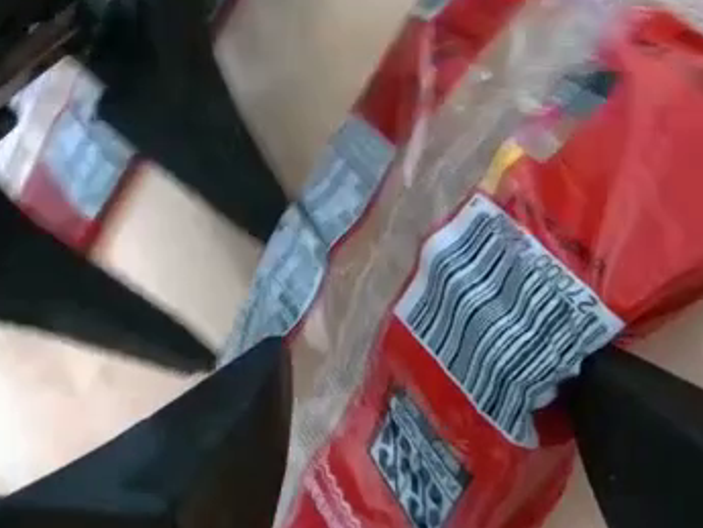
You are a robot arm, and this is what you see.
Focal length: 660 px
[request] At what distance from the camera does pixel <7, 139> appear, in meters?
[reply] ~0.295 m.
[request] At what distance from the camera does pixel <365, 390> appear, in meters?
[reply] ~0.120 m.
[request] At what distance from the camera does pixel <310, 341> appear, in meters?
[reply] ~0.139 m.
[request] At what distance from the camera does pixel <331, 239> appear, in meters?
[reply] ~0.144 m.
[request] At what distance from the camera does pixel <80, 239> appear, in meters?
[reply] ~0.246 m.
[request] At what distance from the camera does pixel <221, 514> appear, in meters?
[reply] ~0.071 m.
